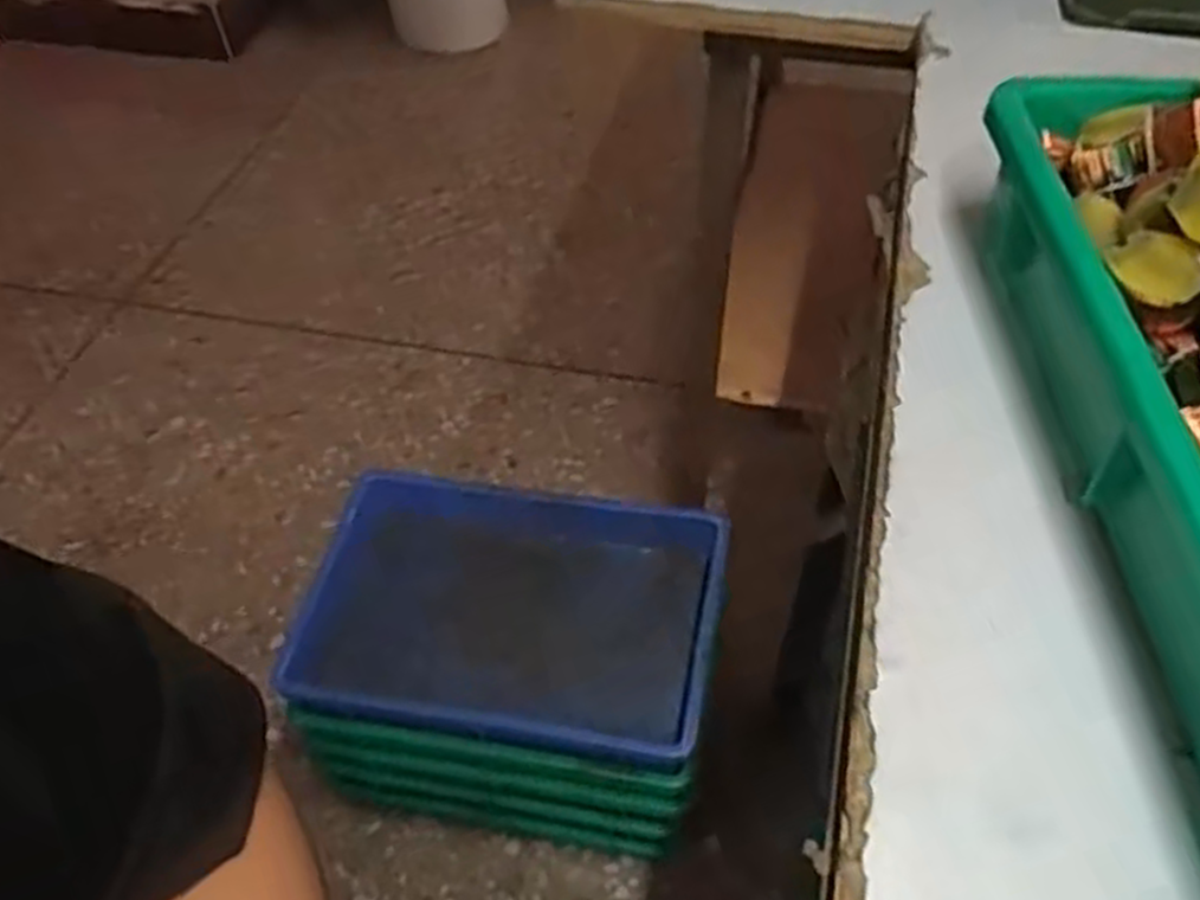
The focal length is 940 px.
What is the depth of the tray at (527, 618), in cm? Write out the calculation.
Opposite edges: (304, 595), (710, 661)
True size ≈ 37.8 cm
Size in pixels = sqrt((710 - 304)^2 + (661 - 595)^2) = 411 px
Depth = focal length * true size / size in pixels = 940 * 37.8 / 411 = 86.5 cm
